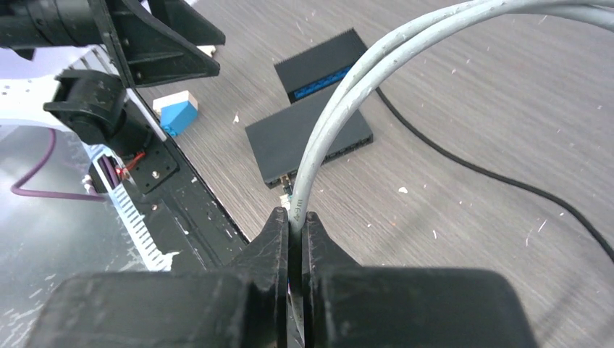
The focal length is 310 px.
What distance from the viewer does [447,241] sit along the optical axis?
0.361 m

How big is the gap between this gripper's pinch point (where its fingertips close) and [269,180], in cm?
27.1

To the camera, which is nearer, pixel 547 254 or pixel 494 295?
pixel 494 295

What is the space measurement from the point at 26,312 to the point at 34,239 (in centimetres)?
11.2

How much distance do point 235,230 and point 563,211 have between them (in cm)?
39.3

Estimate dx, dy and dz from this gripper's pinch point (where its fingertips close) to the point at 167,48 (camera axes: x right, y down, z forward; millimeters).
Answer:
(-120, -135, 131)

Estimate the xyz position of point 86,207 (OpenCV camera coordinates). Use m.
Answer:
(-0.347, 0.047, 0.496)

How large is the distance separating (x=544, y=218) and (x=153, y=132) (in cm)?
55.8

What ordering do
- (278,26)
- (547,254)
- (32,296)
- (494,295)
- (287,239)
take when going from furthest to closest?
(278,26) > (32,296) > (547,254) > (287,239) > (494,295)

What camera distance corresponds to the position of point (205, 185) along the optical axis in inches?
18.49

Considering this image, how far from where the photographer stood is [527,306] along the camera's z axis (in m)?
0.320

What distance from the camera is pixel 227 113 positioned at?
1.675 ft

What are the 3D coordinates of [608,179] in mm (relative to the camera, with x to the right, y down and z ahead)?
(343, 1, 348)

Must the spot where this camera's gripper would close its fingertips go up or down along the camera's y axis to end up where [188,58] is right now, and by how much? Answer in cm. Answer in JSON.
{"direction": "up", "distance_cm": 13.0}

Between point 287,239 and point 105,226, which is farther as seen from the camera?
point 105,226

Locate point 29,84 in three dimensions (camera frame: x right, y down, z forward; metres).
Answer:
(-0.361, -0.123, 0.408)

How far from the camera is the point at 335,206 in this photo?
1.339 feet

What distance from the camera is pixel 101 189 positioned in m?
0.505

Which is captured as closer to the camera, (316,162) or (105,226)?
(316,162)

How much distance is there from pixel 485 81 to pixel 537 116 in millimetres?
80

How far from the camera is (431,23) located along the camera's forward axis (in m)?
0.114

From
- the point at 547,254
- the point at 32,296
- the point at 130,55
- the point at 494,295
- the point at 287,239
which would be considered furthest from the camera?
the point at 32,296

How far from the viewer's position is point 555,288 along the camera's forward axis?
0.320 meters

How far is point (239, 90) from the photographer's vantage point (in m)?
0.524

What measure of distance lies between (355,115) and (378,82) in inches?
12.63

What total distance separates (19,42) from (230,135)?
259 mm

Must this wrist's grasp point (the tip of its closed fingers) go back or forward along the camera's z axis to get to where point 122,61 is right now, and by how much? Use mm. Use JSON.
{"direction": "forward", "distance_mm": 121}
